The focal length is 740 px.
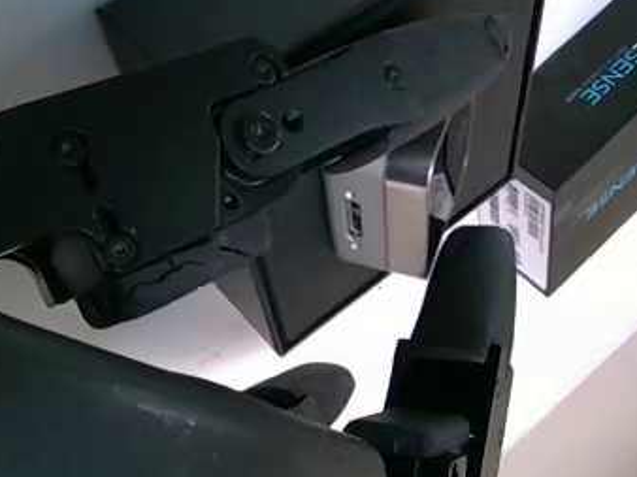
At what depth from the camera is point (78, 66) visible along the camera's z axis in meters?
0.146

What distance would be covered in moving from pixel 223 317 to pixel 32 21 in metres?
0.119

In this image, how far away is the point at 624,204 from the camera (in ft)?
1.000

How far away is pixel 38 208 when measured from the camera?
0.257ft

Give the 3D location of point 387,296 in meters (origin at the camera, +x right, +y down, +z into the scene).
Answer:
(0.028, 0.024, 0.303)

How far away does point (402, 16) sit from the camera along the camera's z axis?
13.7 cm

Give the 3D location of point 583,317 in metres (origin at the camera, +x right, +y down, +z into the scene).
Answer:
(0.201, 0.060, 0.555)

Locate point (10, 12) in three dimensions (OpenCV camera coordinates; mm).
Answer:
(-54, -39, 131)

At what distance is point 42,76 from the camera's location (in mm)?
142

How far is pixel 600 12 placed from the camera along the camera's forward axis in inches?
10.66

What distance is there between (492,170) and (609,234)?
142mm

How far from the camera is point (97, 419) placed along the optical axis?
0.061 m

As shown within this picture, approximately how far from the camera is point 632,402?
983 millimetres

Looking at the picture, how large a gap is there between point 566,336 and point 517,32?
43.9 cm

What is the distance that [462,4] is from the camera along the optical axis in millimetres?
147

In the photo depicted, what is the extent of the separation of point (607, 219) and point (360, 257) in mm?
175
